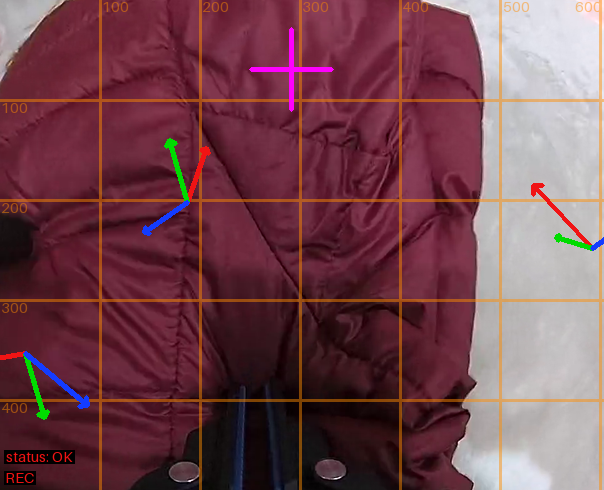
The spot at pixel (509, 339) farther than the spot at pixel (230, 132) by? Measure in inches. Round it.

Around 1 inch deeper.

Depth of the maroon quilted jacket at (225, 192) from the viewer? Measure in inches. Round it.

Estimated at 5 inches.

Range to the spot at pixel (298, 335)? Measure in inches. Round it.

Its depth is about 4 inches.

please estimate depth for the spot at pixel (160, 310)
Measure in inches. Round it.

4 inches or so.

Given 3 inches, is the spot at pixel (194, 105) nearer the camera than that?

No

